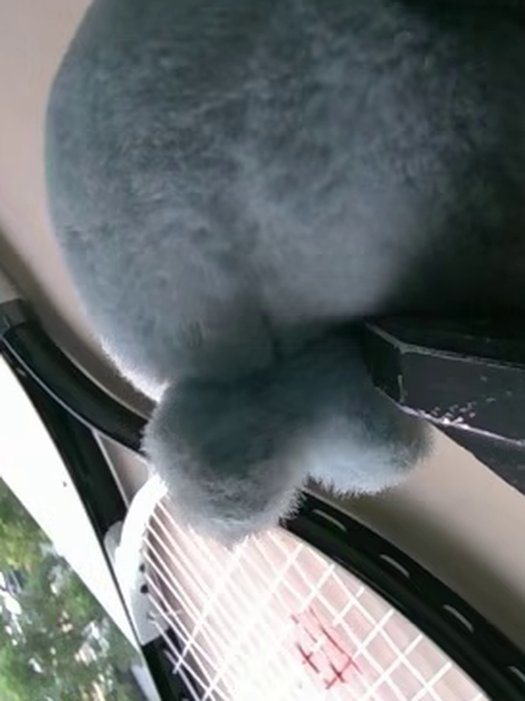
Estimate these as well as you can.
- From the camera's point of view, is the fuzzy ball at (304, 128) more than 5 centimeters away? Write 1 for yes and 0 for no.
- 1
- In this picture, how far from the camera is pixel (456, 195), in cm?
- 7.7 centimeters or so.
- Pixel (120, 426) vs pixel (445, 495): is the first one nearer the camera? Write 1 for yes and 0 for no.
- 0
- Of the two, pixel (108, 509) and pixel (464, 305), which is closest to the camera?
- Pixel (464, 305), by the look of it.
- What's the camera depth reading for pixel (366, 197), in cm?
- Pixel (366, 197) sits about 7.8 centimeters away.
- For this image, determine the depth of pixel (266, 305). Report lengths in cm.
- The depth is 8.8 centimeters.
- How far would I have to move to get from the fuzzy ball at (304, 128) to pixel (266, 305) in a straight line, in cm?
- Around 2.1 centimeters, point to point.
